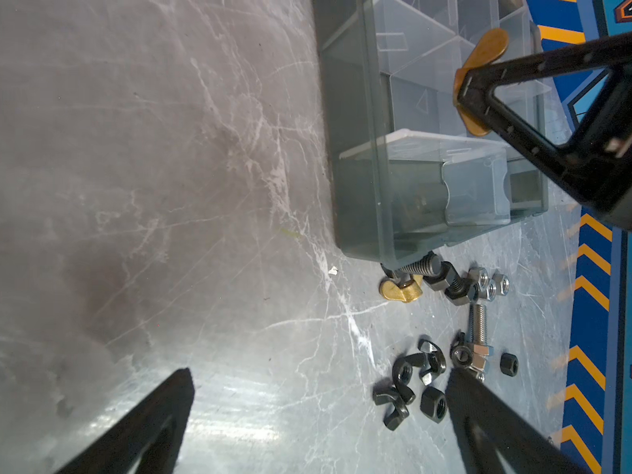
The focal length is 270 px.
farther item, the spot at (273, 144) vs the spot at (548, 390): the spot at (548, 390)
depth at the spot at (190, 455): 0.13 m
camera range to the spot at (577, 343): 0.61 m
